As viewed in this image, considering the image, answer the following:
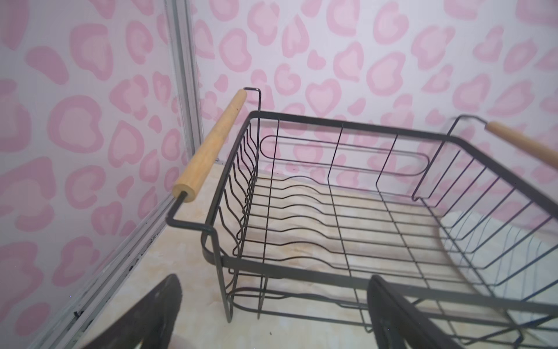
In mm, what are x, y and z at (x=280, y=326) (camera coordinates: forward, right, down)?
(251, 12, 183)

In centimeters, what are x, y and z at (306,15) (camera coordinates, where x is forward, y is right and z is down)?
(34.9, 6.3, -26.6)

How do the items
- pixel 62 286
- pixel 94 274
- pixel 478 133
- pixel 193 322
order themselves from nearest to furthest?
pixel 193 322, pixel 62 286, pixel 94 274, pixel 478 133

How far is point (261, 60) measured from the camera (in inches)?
15.72

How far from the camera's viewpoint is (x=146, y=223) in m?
0.407

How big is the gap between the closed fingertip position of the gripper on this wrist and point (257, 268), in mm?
60

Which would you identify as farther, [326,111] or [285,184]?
[285,184]

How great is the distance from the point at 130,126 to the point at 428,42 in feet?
1.745

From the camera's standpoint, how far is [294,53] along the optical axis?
383mm

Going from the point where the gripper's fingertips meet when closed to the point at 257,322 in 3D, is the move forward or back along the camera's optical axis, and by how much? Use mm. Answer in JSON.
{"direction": "forward", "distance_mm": 158}

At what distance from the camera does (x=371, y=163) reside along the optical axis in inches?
18.51

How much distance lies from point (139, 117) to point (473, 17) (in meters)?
0.579

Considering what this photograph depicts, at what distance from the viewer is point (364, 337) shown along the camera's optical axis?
252 mm

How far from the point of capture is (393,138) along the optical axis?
433 millimetres

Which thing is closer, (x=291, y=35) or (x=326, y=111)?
(x=291, y=35)

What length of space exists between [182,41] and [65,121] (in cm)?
24.3

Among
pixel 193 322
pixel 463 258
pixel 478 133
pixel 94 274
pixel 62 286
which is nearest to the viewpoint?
pixel 193 322

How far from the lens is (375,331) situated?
0.086 m

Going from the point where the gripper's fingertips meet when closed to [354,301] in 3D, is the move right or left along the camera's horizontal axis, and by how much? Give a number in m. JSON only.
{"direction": "right", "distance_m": 0.123}

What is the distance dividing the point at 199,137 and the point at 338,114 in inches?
13.46

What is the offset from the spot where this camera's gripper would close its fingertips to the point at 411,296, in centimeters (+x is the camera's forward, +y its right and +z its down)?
(5.4, 10.8, 3.6)

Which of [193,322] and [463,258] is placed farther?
[463,258]

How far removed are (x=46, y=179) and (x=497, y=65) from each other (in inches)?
27.36

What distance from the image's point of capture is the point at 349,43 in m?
0.359

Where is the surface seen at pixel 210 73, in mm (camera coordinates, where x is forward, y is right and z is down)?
(431, -134, -208)

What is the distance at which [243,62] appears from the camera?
0.407 m

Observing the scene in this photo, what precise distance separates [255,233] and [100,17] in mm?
367
